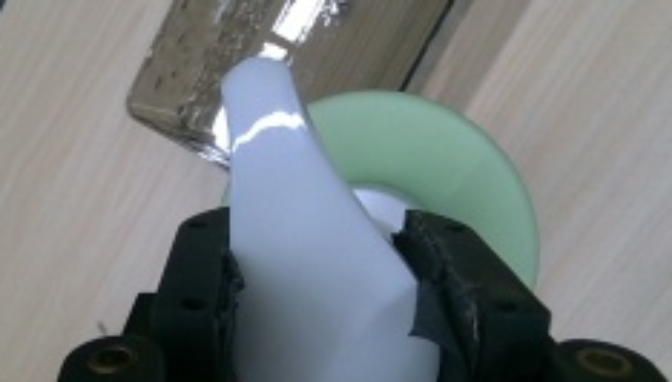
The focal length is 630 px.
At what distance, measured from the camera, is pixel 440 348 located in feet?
0.303

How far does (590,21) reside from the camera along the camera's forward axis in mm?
419

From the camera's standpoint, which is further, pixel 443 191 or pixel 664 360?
pixel 664 360

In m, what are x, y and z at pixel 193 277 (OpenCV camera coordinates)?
(-0.020, 0.012, 0.083)

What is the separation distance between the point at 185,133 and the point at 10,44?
0.189m

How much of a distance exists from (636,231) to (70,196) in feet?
1.350

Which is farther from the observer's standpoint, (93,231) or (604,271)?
(93,231)

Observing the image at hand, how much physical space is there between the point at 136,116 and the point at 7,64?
187 mm

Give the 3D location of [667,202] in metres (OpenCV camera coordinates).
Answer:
(0.205, 0.008, 0.412)

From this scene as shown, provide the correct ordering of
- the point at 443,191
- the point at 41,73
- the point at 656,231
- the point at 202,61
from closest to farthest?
1. the point at 443,191
2. the point at 656,231
3. the point at 202,61
4. the point at 41,73

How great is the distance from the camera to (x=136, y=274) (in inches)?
18.79

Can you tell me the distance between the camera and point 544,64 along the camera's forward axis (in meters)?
0.424

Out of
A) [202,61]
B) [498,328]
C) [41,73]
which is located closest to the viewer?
[498,328]

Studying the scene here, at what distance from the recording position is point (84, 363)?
6.7cm

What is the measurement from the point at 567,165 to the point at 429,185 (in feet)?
0.944

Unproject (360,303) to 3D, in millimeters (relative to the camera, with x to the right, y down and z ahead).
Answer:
(3, 16, 92)

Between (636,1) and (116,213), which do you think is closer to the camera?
(636,1)

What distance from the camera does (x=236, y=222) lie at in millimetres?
103

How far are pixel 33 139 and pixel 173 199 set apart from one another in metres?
0.137

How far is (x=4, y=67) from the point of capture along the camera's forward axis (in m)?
0.499

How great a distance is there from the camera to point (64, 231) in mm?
489

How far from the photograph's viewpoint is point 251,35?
455mm
